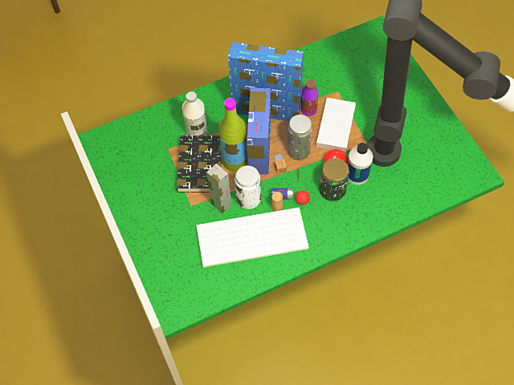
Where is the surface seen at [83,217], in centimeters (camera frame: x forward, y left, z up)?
(330.5, 73.8, -10.7)

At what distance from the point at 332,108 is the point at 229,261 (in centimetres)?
59.0

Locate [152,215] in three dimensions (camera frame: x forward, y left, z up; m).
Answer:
(2.261, 0.302, -0.066)

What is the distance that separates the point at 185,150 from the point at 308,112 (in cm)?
39.9

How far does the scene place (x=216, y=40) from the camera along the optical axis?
12.320 ft

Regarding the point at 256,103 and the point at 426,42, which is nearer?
the point at 426,42

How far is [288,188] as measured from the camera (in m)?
2.267

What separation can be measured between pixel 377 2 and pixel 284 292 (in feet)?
5.252

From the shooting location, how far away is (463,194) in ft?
7.463

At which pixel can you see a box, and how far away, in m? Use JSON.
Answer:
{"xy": [219, 188], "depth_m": 2.128}

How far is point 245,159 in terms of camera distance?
2298 millimetres

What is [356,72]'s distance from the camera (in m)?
2.495

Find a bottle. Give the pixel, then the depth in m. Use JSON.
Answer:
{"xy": [309, 99], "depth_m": 2.337}

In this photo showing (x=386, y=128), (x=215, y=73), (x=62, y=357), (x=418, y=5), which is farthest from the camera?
(x=215, y=73)

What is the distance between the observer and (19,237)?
3.267 metres

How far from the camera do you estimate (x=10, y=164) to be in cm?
343.8

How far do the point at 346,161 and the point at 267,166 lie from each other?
231mm

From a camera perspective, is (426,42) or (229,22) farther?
(229,22)

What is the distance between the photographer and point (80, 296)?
3133 mm
